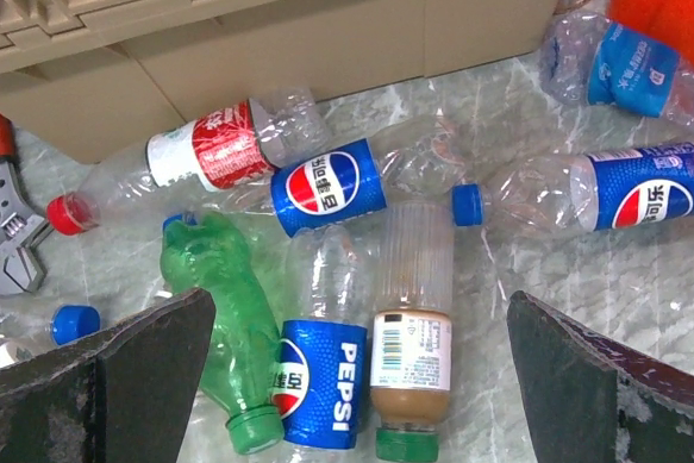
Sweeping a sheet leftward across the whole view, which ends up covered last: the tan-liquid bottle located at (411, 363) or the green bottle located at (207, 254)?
The green bottle
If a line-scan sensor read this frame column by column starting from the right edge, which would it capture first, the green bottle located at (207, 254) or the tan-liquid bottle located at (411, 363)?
The tan-liquid bottle
